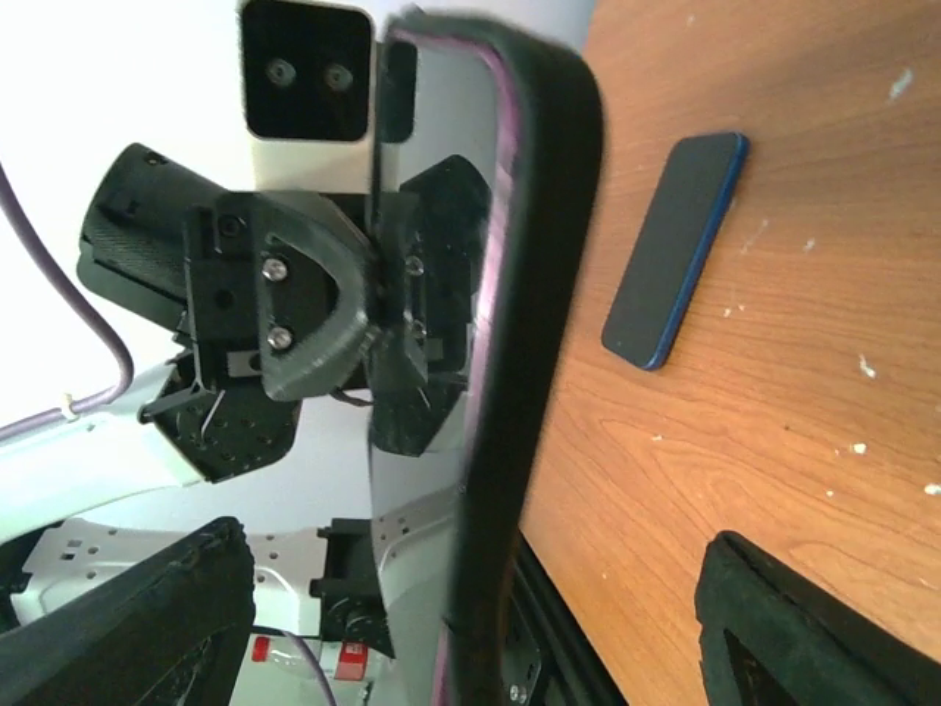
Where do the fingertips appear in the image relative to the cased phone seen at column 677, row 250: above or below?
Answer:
In the image, the fingertips are below the cased phone seen at column 677, row 250.
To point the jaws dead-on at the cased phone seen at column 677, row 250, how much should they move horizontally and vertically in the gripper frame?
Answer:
It's 0.120 meters right and 0.034 meters down.
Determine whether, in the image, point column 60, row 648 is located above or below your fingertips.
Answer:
In the image, point column 60, row 648 is below the fingertips.
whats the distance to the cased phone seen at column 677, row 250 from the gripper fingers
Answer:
It measures 0.294 meters.
